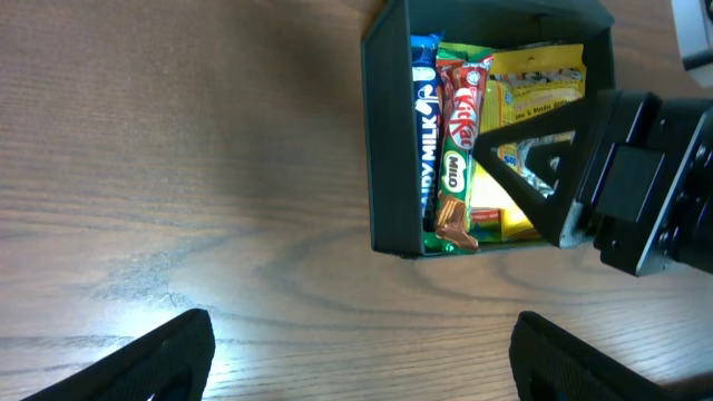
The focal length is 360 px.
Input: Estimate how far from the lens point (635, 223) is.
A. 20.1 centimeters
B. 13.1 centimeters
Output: B
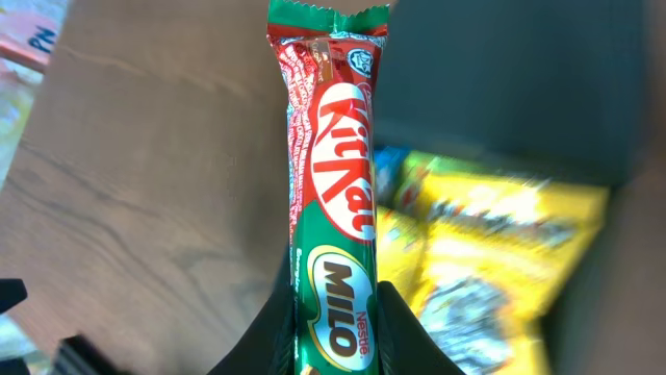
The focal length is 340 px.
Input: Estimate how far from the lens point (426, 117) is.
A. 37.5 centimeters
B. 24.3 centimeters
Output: B
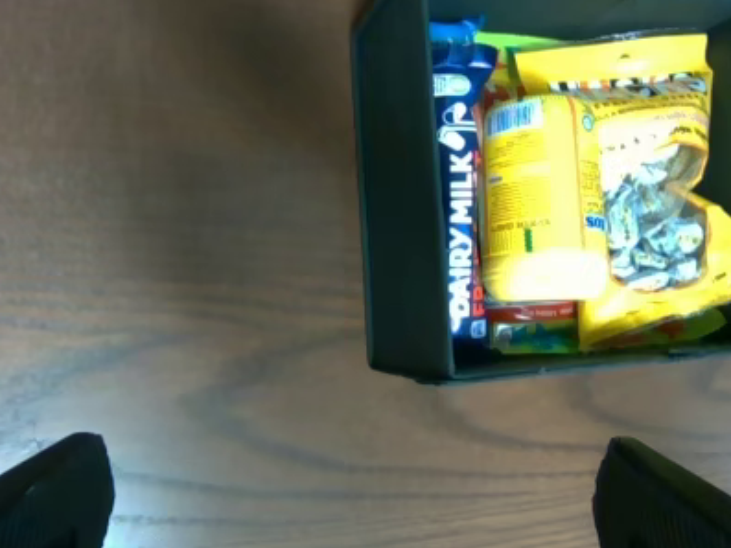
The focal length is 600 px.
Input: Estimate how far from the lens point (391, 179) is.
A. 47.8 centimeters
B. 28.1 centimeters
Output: B
